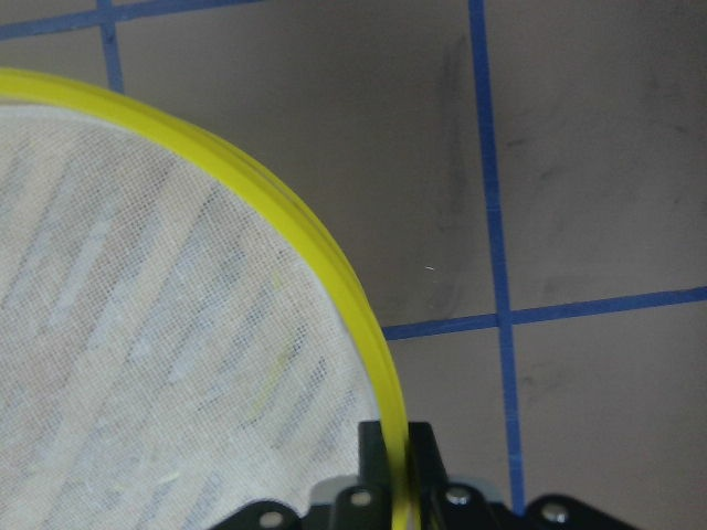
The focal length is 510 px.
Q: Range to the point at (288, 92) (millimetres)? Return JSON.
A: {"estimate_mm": 337}
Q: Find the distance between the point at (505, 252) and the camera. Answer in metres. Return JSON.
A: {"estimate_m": 0.349}
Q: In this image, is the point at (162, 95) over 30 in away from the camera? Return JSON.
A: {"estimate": false}
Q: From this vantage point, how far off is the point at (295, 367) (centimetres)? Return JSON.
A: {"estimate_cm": 17.2}
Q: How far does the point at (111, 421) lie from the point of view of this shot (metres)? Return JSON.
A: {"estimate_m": 0.184}
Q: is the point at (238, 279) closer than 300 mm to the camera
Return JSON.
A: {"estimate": true}
